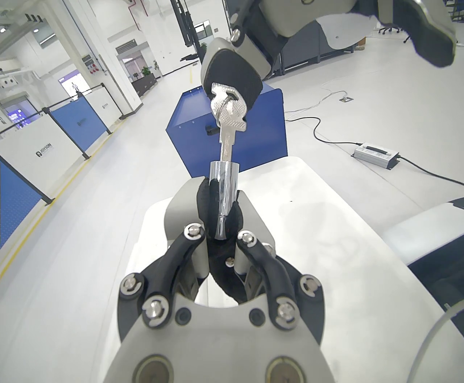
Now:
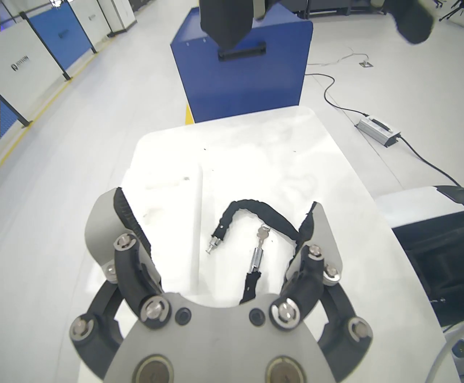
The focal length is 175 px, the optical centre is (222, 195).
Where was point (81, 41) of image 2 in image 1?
[97, 126]
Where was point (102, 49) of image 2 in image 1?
[116, 130]
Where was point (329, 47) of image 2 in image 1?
[308, 93]
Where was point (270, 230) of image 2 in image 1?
hidden
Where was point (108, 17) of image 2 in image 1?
[119, 103]
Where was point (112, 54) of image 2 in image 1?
[125, 133]
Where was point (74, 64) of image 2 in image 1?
[92, 145]
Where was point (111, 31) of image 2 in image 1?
[122, 114]
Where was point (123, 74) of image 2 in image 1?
[134, 148]
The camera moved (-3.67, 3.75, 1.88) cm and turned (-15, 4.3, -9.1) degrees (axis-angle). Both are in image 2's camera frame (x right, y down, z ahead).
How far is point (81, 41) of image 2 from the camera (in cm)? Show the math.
Match in image 1: (97, 126)
Lens distortion: too large to triangulate
Depth by eye ≈ 340.1 cm
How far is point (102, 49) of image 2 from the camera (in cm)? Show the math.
Match in image 1: (116, 130)
Lens distortion: too large to triangulate
Depth by eye ≈ 387.1 cm
